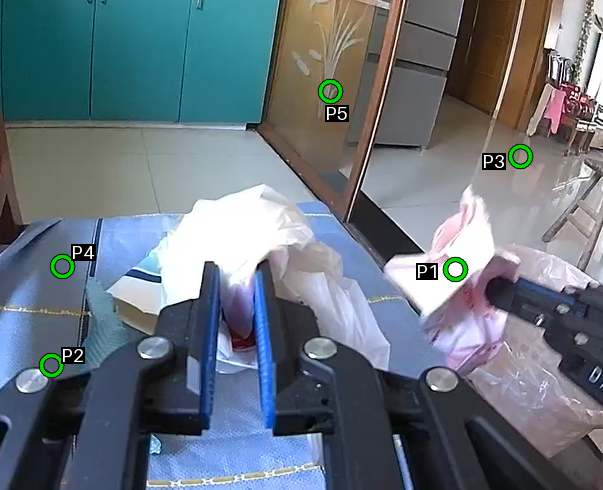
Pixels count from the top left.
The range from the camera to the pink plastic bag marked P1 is 0.16 m.
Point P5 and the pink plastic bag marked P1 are 1.37 m apart.
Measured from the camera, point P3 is 2.87 m away.
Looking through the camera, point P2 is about 0.25 m away.
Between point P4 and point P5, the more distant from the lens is point P5.
